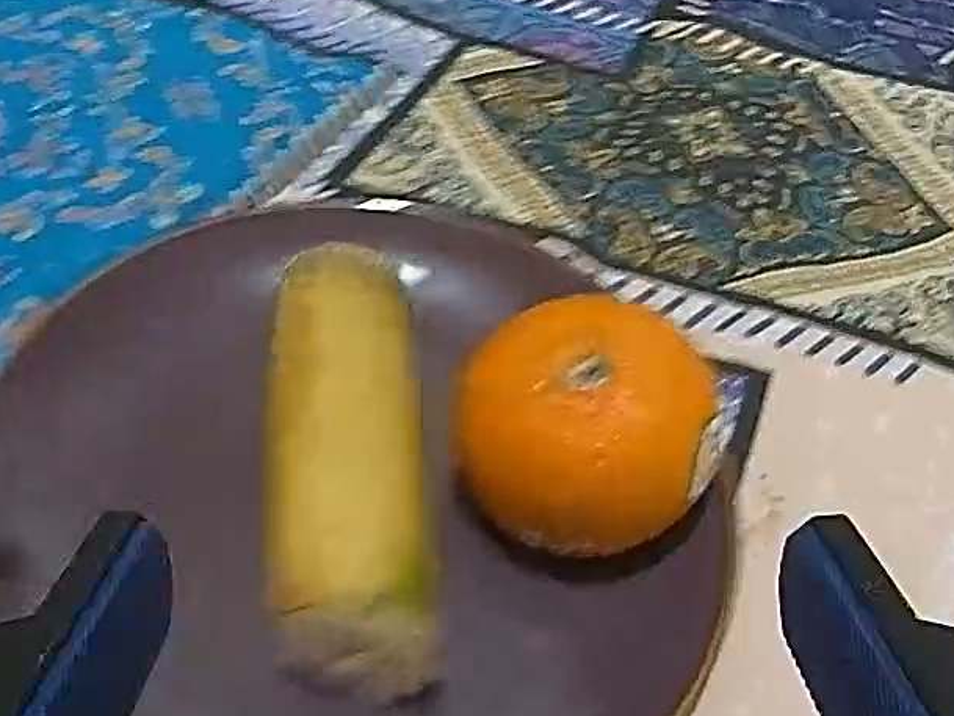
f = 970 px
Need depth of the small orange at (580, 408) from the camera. 21.0 centimetres.
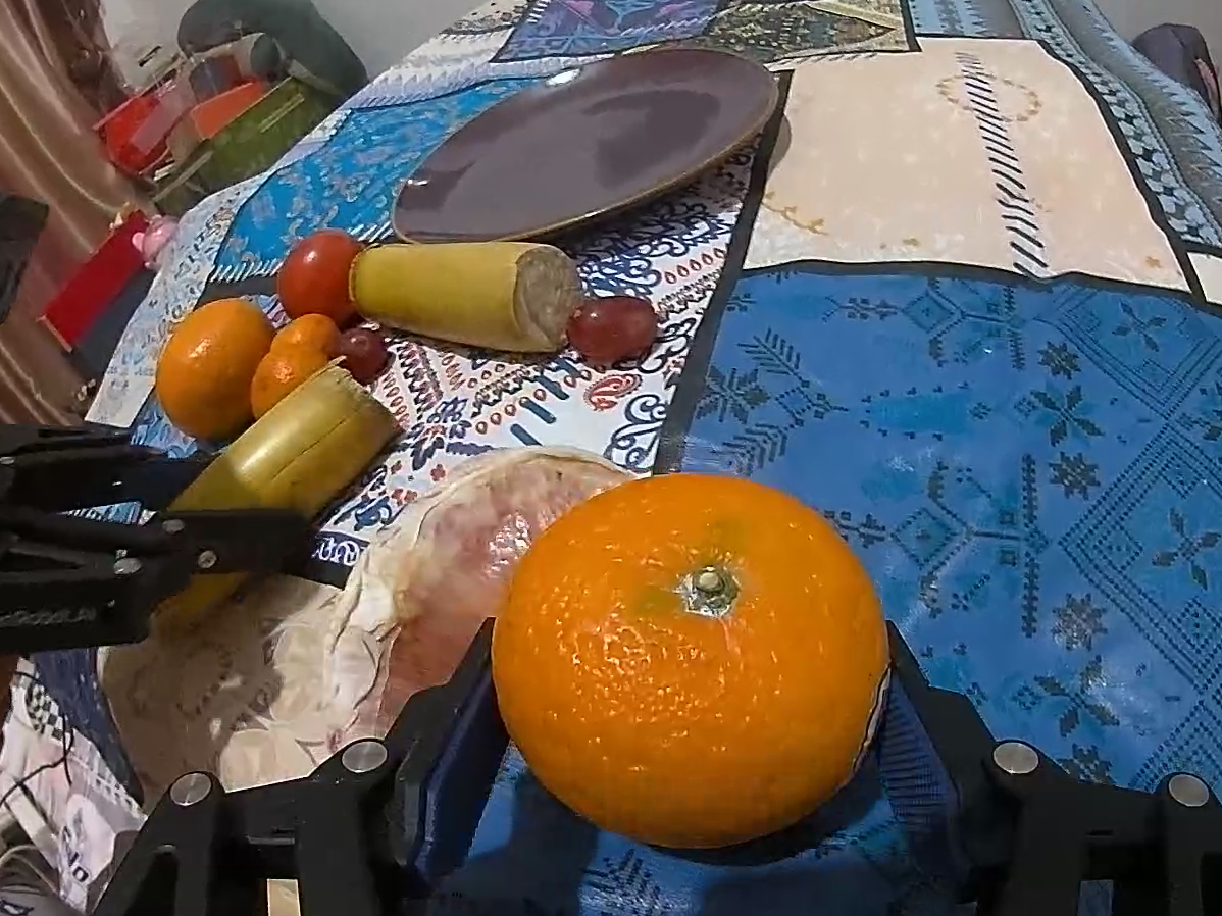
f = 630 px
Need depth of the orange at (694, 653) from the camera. 8.1 centimetres.
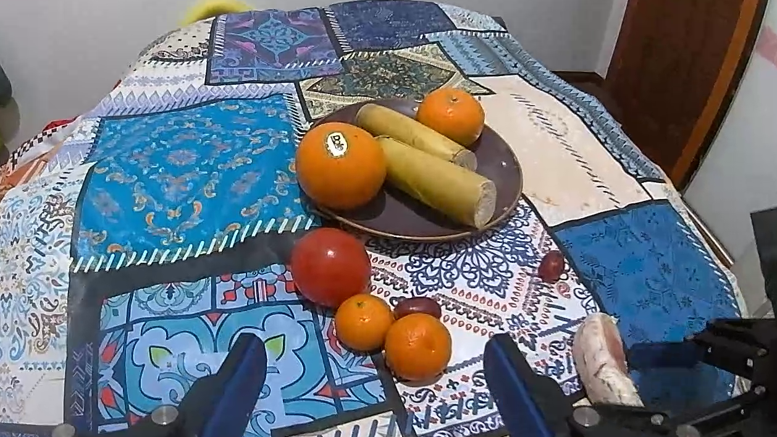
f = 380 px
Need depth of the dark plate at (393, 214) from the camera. 29.3 centimetres.
